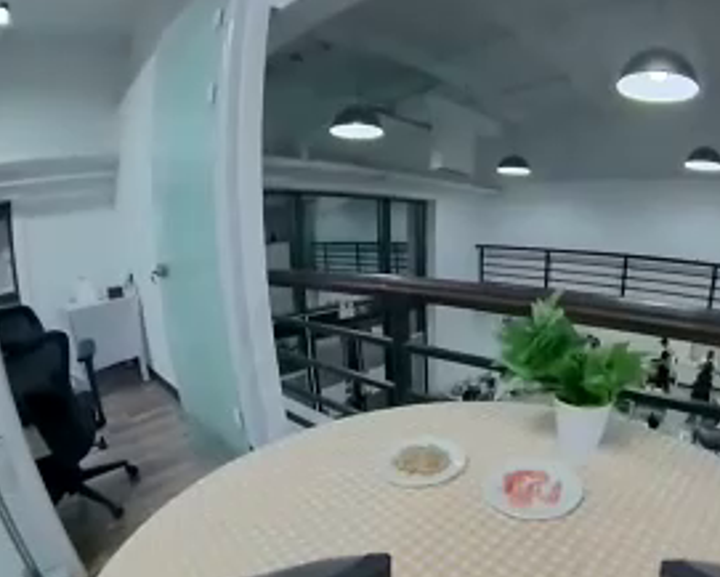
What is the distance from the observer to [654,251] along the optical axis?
5206 mm

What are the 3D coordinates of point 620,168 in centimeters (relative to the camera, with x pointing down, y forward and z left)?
(-207.7, 530.8, -387.4)

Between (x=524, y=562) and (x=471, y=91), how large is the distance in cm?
614.2

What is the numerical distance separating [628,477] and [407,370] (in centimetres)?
97.3

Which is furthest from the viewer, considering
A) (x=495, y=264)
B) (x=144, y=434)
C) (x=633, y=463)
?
(x=495, y=264)

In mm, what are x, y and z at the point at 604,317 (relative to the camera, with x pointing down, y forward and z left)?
(54, 818, -570)

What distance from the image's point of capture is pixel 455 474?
57.0 centimetres

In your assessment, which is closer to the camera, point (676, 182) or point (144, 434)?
point (144, 434)

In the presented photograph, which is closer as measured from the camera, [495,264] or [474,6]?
[474,6]

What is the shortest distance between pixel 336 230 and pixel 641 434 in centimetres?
678.3

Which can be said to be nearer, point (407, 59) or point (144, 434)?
point (144, 434)

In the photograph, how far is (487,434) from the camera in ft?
2.269

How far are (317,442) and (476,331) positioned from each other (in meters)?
6.464

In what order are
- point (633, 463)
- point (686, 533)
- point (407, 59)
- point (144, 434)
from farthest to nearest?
point (407, 59), point (144, 434), point (633, 463), point (686, 533)

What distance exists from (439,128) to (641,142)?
3.214 metres

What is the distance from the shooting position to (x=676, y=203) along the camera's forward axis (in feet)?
15.950

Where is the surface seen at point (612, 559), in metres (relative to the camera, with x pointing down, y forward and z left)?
(0.323, 0.331, -0.279)

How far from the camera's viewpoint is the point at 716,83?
11.807ft

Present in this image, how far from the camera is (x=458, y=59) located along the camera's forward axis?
473.2 centimetres

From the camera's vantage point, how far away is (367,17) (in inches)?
154.99

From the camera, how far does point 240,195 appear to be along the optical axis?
1745 mm

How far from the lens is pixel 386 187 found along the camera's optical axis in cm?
623.3

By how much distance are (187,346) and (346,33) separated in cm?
362.2
